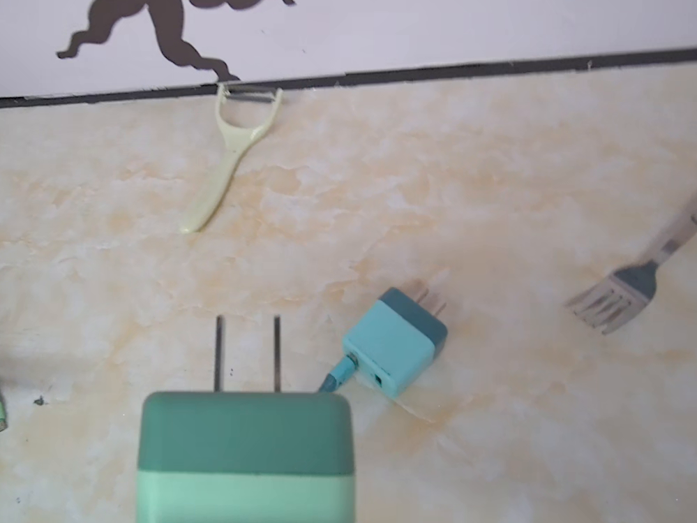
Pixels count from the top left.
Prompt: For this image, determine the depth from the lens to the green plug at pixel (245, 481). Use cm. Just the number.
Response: 8.0

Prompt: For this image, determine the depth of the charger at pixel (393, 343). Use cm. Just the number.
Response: 26.8

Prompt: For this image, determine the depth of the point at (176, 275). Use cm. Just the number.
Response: 33.0

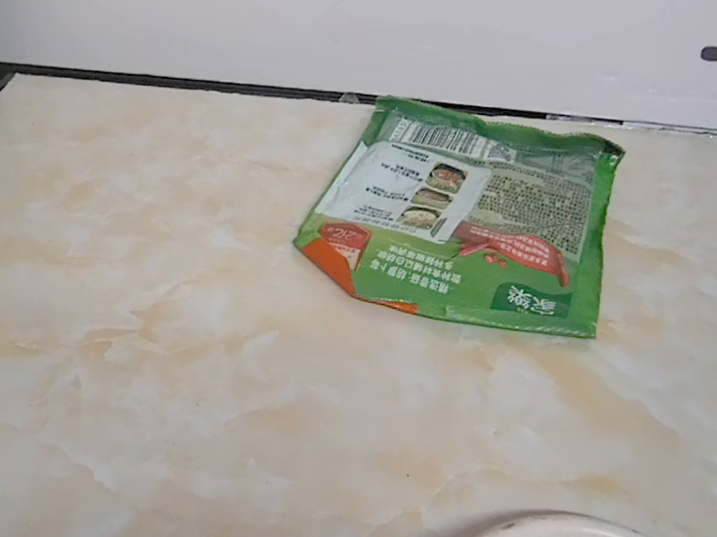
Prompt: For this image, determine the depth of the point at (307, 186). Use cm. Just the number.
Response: 34.4

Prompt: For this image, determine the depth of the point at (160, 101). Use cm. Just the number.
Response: 39.1

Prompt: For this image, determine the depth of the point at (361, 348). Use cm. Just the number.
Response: 26.5

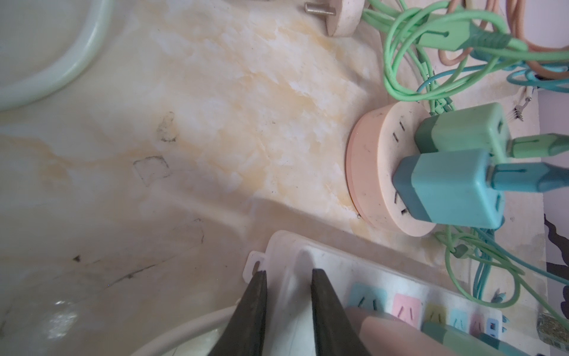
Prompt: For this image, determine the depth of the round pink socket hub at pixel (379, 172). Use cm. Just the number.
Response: 13.3

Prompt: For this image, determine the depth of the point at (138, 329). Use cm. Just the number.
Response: 8.7

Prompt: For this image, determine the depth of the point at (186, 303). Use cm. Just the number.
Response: 9.6

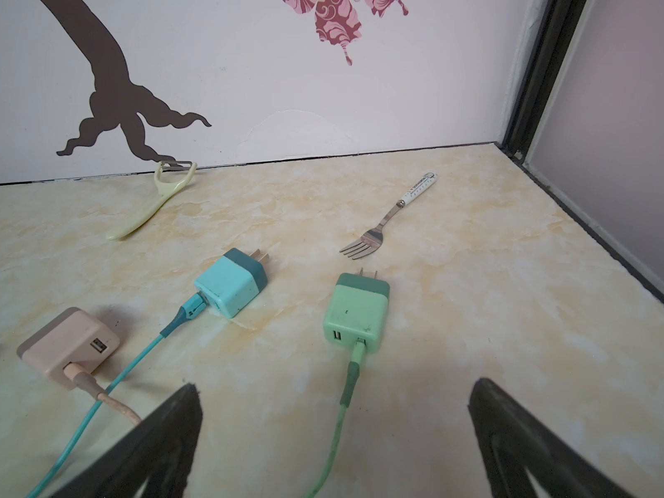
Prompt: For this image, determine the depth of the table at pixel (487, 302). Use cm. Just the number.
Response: 22.5

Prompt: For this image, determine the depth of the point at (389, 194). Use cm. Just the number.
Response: 34.2

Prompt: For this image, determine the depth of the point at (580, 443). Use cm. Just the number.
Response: 15.9

